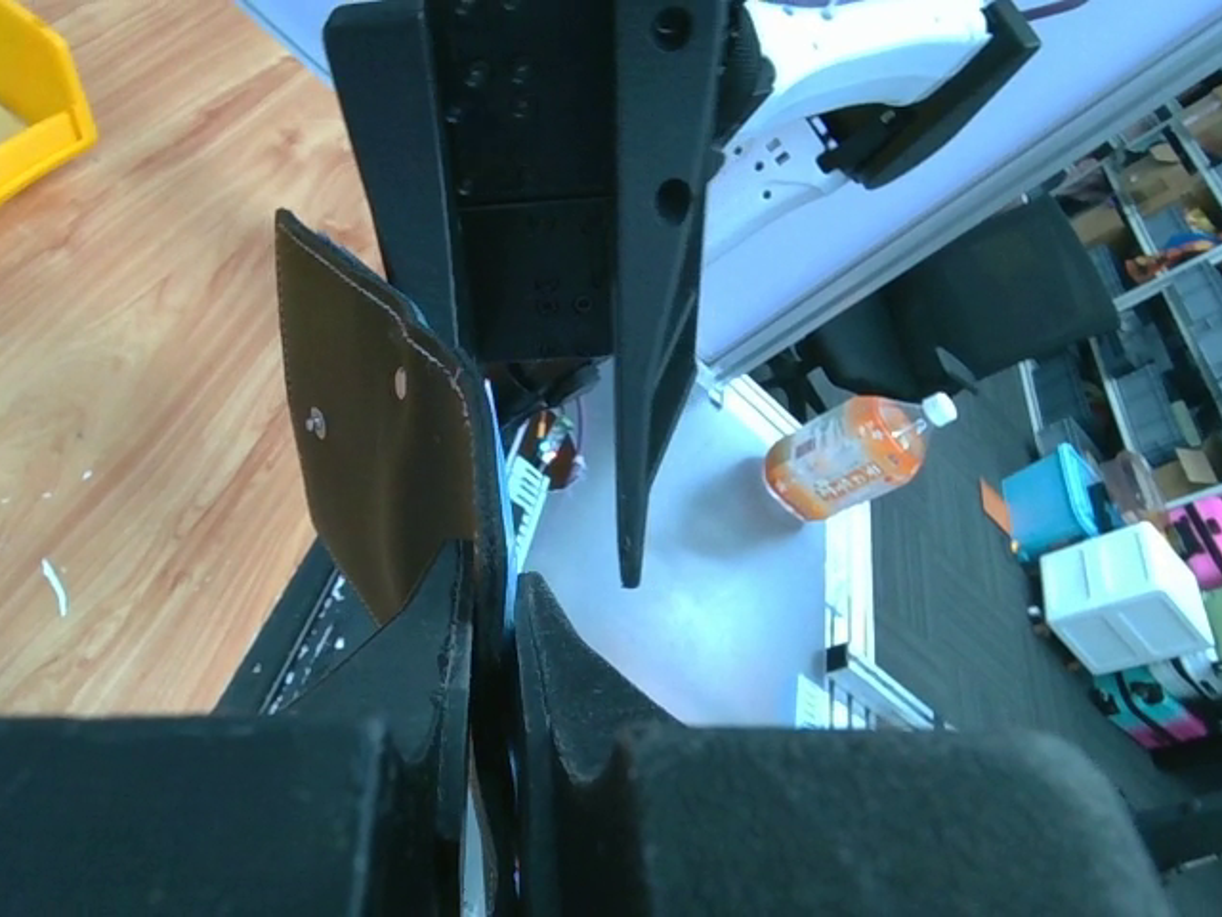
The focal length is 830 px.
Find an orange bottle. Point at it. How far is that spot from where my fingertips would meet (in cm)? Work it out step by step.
Where the fingertips would meet: pixel (493, 570), depth ≈ 14.9 cm
Orange bottle: pixel (856, 449), depth ≈ 86.7 cm
Forward = object depth − fingertip depth = 86.7 − 14.9 = 71.8 cm
Right of the fingertips ≈ 37.9 cm
Down from the fingertips ≈ -3.7 cm
Distance = √(forward² + right² + down²) = √(71.8² + 37.9² + (-3.7)²) = 81.3 cm
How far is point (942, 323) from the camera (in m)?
2.500
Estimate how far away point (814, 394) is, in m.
2.631
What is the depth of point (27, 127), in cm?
55.6
